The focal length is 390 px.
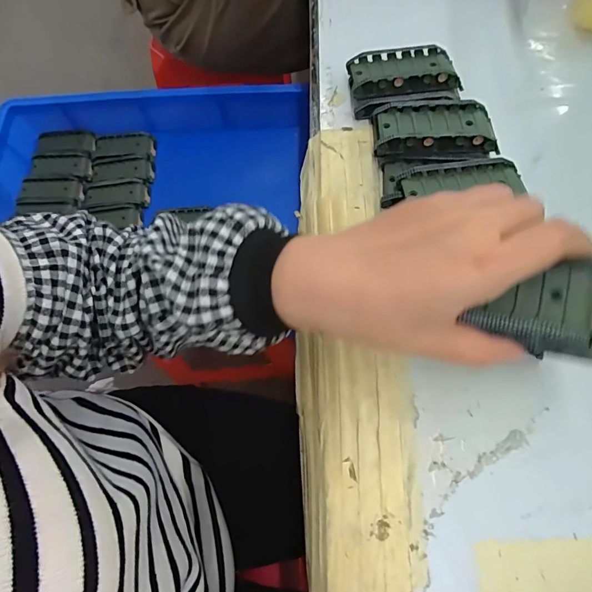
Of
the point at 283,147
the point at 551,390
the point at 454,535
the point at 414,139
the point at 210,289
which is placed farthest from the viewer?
the point at 283,147

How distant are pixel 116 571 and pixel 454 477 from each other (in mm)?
195

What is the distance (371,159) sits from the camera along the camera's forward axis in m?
0.34

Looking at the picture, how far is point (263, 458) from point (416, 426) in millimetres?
344

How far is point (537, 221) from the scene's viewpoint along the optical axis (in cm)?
18.6

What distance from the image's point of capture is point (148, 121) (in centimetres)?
63.5

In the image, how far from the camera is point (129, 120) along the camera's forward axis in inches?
25.01

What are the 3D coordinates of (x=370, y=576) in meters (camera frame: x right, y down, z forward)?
(0.044, 0.165, 0.231)

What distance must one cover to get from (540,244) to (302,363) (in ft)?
0.55

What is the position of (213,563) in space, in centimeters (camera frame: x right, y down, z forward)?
(-7.1, 23.0, 33.7)

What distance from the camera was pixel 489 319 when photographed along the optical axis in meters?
0.21

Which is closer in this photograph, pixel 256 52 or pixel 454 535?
pixel 454 535

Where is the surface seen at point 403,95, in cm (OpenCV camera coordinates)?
(9.4, -17.6, 34.4)

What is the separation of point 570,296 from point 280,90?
1.741 feet

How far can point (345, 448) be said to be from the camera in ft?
0.83

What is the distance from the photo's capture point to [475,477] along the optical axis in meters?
0.25

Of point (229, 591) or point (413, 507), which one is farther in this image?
point (229, 591)

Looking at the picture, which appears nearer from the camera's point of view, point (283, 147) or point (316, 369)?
point (316, 369)

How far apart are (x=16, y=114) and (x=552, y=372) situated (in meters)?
0.77

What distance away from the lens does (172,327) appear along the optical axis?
0.24 metres

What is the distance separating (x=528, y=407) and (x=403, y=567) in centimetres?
12.9

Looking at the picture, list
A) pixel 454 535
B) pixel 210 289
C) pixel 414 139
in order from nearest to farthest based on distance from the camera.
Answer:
pixel 210 289 → pixel 454 535 → pixel 414 139

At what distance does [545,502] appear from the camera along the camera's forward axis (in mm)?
242
